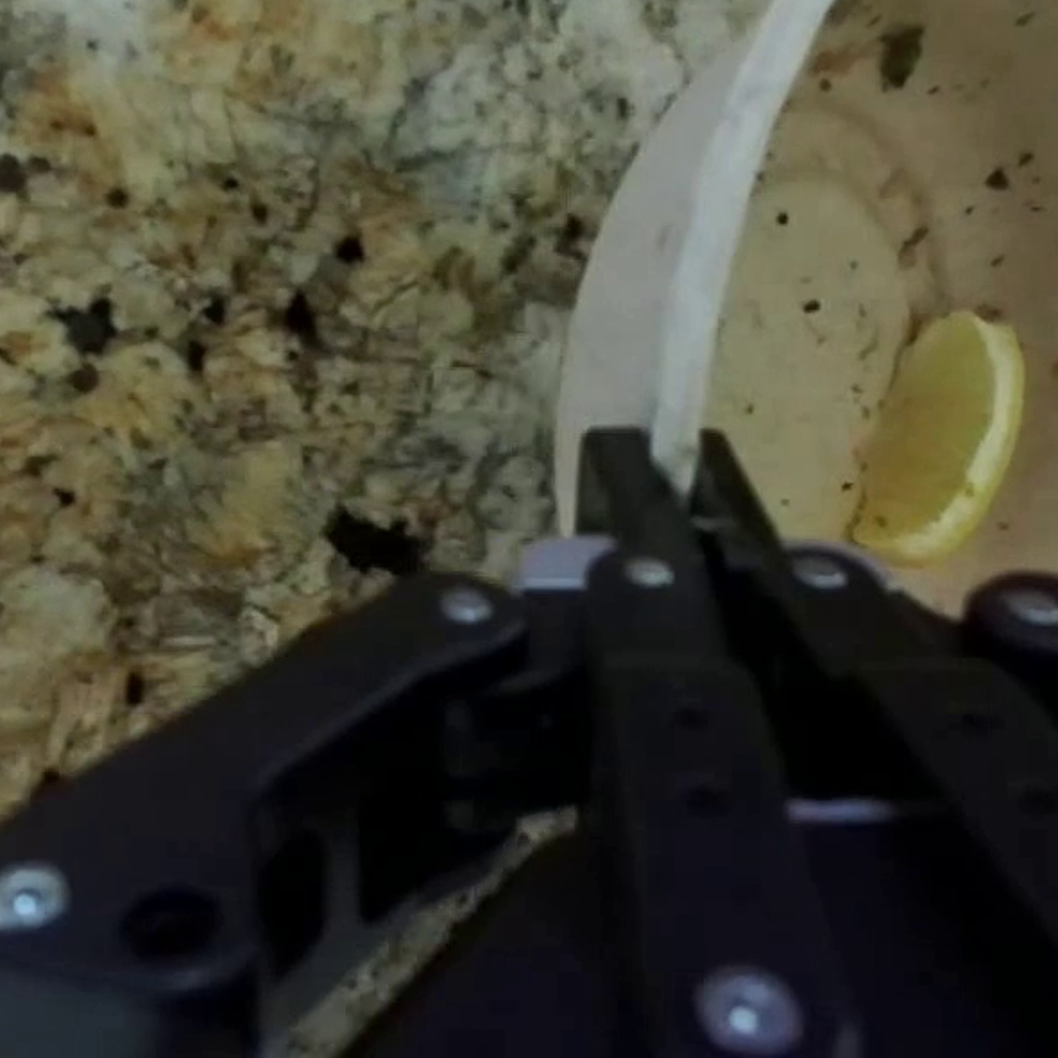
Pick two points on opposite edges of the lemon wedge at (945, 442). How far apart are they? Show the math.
Actual span ≈ 2.8 cm
Opposite edges: (878, 417), (1009, 466)
Apparent span = √((1009 - 878)² + (466 - 417)²) = 140 px
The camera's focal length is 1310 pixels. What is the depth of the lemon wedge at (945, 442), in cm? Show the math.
Distance = focal length × actual span / apparent span = 1310 × 2.8 / 140 = 26.2 cm
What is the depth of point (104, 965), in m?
0.084
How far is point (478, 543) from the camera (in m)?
0.317
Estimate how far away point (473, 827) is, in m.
0.125
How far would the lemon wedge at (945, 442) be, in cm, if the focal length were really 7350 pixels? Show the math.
Distance = focal length × actual span / apparent span = 7350 × 2.8 / 140 = 147.0 cm
